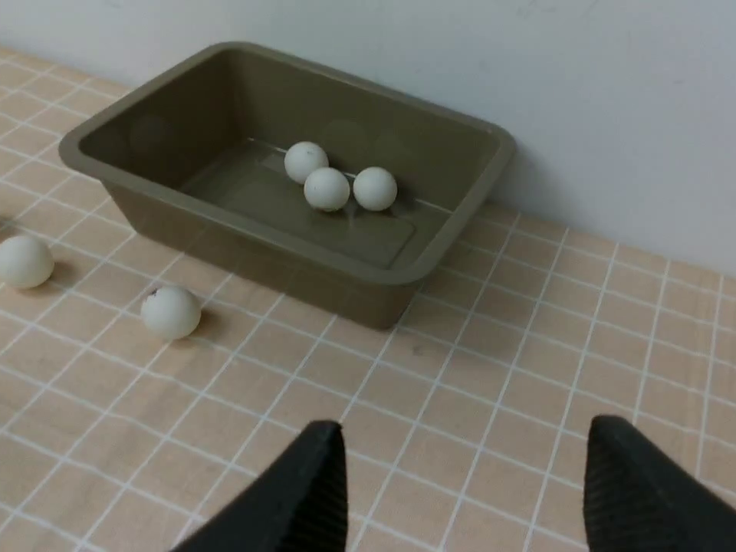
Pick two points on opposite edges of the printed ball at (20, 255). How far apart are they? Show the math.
Physical span ≈ 4.0 cm
Opposite edges: (14, 237), (31, 288)
Span in pixels = √((31 - 14)² + (288 - 237)²) = 54 px
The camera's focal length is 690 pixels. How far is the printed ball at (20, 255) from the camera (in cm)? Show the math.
Depth = focal length · physical span / span in pixels = 690 · 4.0 / 54 = 51.1 cm
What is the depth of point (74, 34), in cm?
73.6
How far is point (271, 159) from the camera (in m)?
0.690
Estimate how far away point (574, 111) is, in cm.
59.2
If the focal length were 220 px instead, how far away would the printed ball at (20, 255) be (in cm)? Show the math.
Depth = focal length · physical span / span in pixels = 220 · 4.0 / 54 = 16.3 cm
